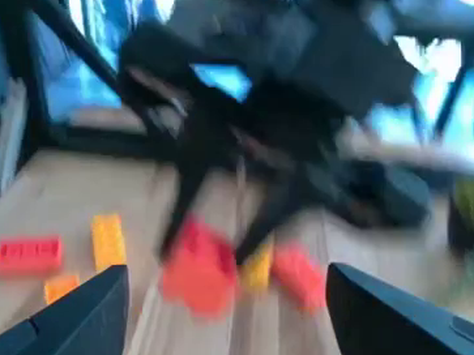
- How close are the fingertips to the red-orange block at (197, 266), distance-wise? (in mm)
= 114
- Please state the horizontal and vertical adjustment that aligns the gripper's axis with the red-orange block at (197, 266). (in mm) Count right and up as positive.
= [-8, -51]
